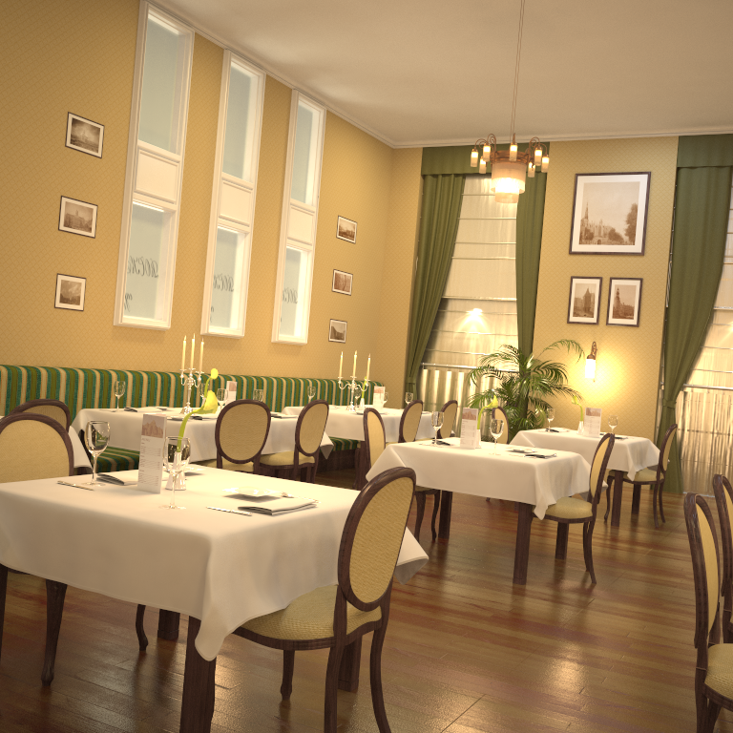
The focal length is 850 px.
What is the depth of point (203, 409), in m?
3.092
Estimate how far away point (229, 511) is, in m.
2.770
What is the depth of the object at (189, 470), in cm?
351.4
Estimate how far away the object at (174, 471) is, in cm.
276.3
